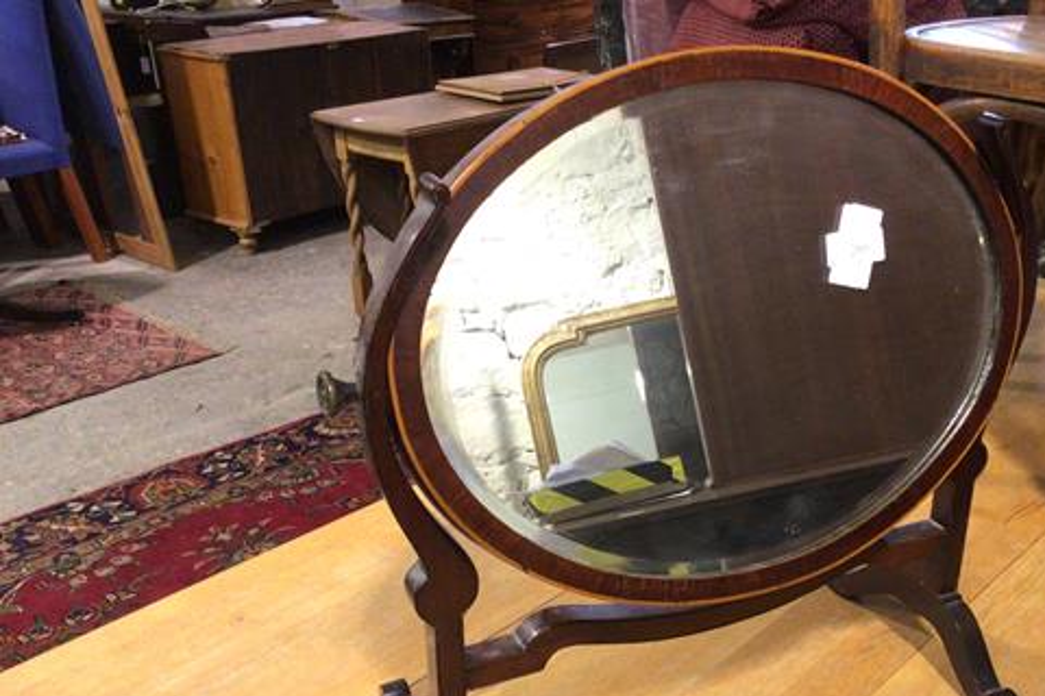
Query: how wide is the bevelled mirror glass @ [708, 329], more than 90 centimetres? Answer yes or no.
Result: no
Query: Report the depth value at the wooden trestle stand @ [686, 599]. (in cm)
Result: 128.0 centimetres
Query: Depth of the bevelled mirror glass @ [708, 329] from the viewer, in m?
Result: 1.253 metres
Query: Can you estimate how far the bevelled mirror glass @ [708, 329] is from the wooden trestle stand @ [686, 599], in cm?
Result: 19.9 centimetres
